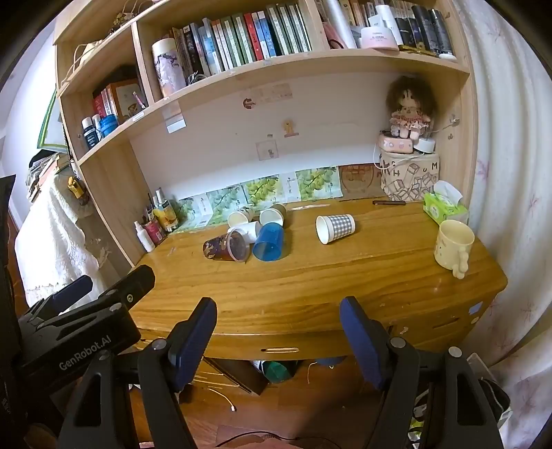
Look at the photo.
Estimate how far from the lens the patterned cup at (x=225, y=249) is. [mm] 523 mm
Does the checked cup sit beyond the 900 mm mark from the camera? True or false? False
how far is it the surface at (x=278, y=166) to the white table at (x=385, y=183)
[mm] Not in view
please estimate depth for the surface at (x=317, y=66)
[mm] 375 mm
